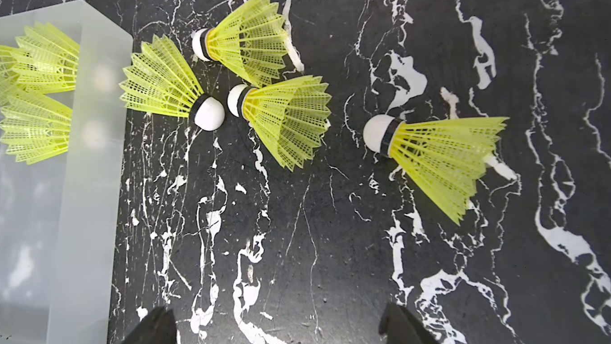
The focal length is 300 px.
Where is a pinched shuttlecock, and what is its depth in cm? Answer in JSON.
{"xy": [440, 152], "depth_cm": 17.9}
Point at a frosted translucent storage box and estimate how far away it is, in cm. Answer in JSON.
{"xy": [6, 319], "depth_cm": 30.7}
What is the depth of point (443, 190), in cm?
17.6
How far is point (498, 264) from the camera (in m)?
0.200
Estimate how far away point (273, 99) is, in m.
0.206
